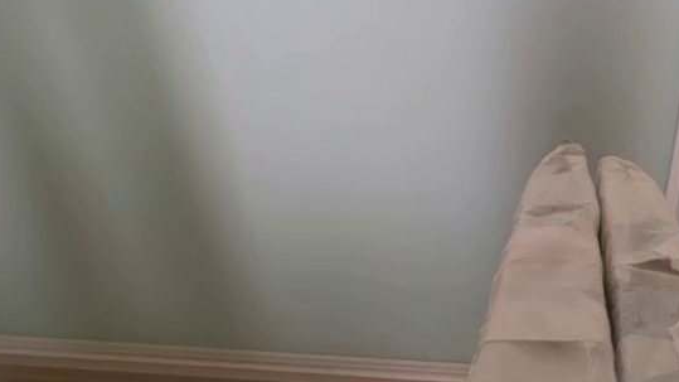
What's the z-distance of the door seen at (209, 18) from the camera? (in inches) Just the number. 25.4
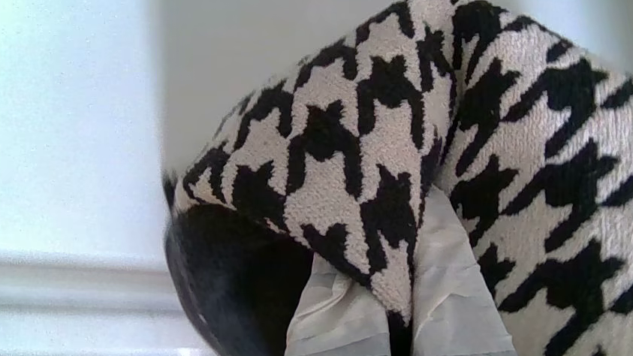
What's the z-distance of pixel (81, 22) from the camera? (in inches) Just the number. 16.9
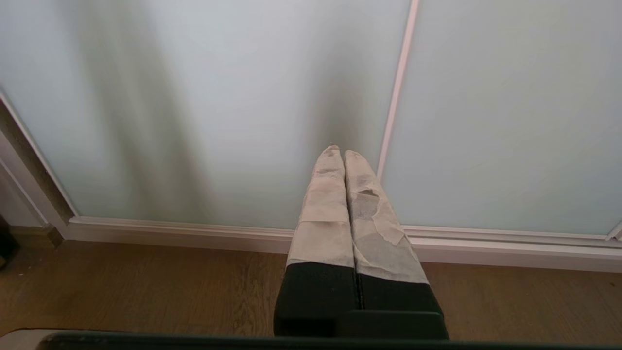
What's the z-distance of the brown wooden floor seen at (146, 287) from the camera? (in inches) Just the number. 30.8
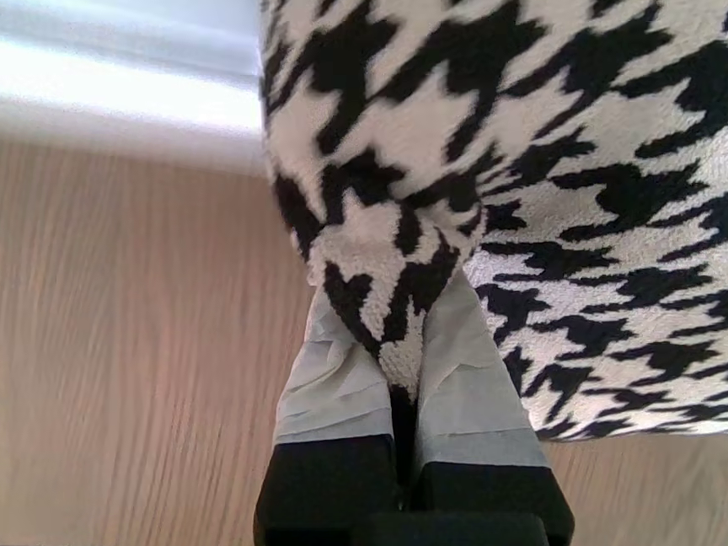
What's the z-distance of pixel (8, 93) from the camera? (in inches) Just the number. 8.7
